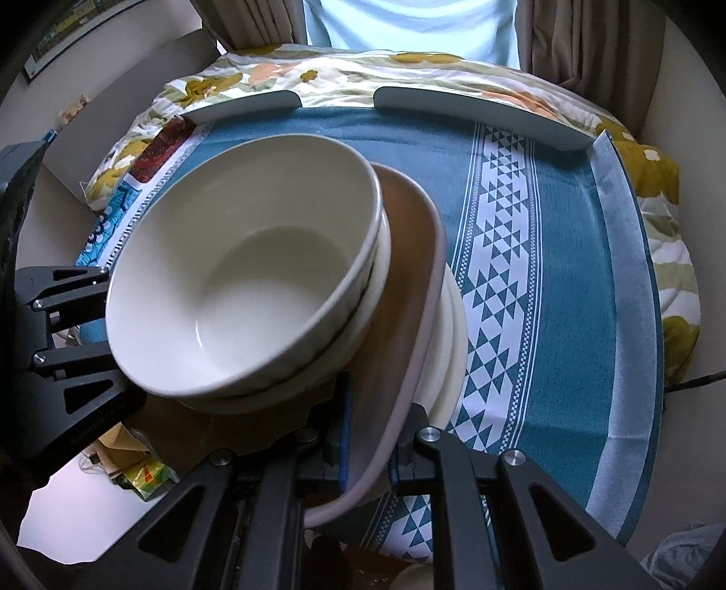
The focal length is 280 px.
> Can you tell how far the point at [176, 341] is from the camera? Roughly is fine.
Roughly 10cm
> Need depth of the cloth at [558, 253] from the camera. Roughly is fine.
Roughly 18cm
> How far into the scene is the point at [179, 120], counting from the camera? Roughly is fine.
Roughly 34cm
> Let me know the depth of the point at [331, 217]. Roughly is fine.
Roughly 13cm
